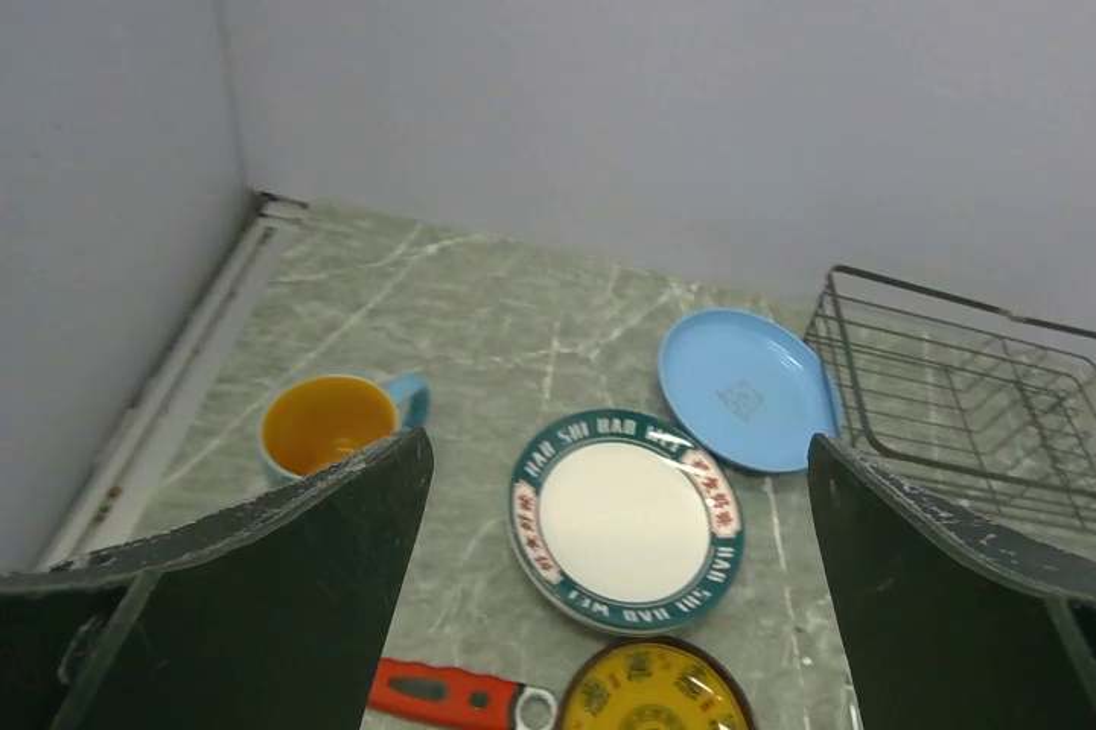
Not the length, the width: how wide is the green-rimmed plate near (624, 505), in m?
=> 0.195 m
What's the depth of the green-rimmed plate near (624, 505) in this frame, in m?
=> 0.559 m
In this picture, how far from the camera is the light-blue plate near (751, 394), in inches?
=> 26.8 in
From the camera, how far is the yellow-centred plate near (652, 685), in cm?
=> 48.3 cm
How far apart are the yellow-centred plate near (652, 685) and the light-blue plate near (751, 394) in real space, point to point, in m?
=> 0.304 m
